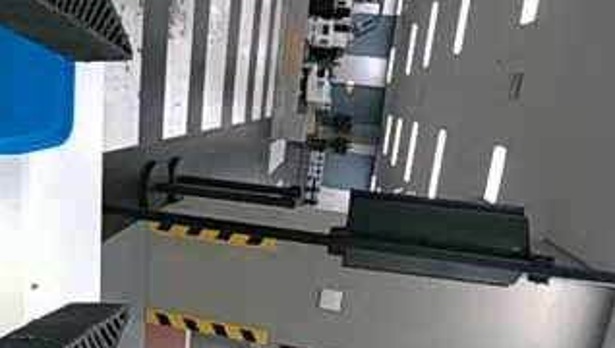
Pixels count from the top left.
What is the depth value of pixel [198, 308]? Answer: 2.53 m
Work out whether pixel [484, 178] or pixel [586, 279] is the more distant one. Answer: pixel [484, 178]
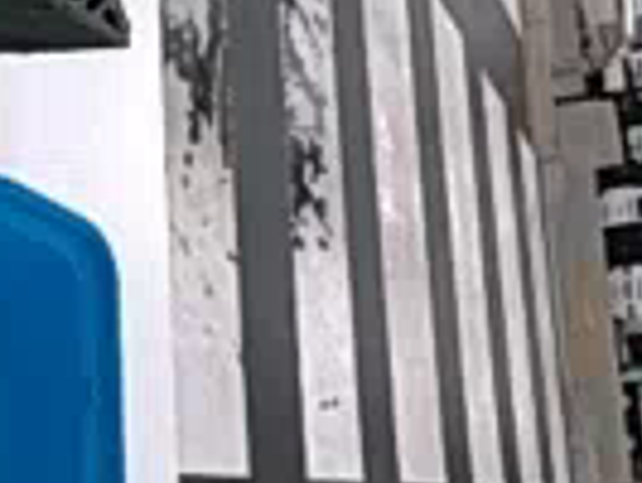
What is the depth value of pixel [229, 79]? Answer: 2.60 m
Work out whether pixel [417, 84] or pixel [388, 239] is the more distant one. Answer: pixel [417, 84]
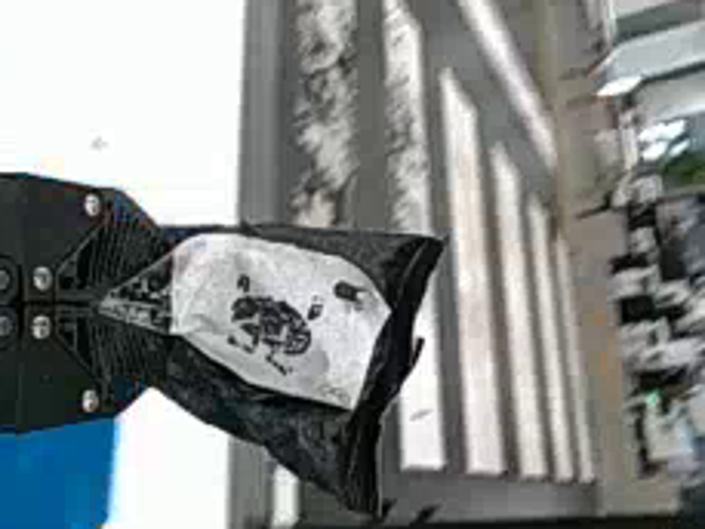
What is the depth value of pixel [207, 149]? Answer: 0.54 m
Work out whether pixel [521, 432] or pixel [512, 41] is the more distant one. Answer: pixel [512, 41]
